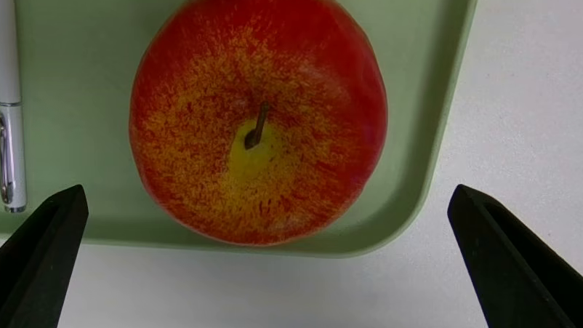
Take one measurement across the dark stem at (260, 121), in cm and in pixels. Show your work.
True size ≈ 1.4 cm
Opposite edges: (247, 149), (269, 104)
Size in pixels = √((269 - 247)² + (149 - 104)²) = 50 px
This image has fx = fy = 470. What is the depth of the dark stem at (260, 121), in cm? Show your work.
Distance from the camera = focal length × true size / size in pixels = 470 × 1.4 / 50 = 13.2 cm
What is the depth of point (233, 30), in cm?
12.0
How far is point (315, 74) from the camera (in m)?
0.123
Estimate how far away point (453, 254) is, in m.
0.217
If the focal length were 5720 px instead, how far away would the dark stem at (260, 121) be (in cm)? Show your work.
Distance from the camera = focal length × true size / size in pixels = 5720 × 1.4 / 50 = 160.2 cm
